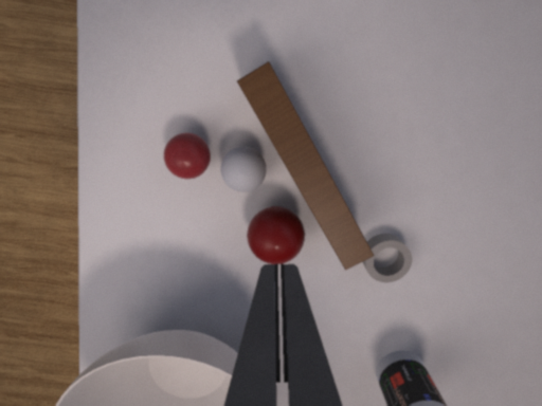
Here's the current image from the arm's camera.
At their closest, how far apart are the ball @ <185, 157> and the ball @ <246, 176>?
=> Around 1cm.
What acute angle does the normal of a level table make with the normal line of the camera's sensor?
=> Around 18°.
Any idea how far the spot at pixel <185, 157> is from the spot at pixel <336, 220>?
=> Around 14cm.
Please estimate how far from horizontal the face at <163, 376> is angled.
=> Around 0°.
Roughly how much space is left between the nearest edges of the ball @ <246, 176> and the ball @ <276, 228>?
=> Around 2cm.
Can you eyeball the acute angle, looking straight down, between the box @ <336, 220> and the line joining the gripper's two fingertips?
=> Around 62°.
